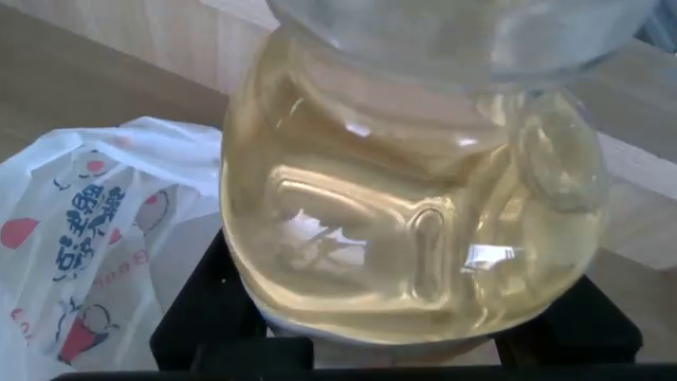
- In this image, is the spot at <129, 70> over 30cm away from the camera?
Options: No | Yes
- Yes
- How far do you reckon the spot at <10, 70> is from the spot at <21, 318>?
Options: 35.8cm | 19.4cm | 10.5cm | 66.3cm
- 35.8cm
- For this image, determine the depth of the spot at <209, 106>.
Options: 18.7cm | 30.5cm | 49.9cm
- 49.9cm
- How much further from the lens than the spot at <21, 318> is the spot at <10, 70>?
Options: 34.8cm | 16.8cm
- 16.8cm
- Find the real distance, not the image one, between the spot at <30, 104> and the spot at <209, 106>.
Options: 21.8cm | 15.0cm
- 21.8cm
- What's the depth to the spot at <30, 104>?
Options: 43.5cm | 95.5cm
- 43.5cm
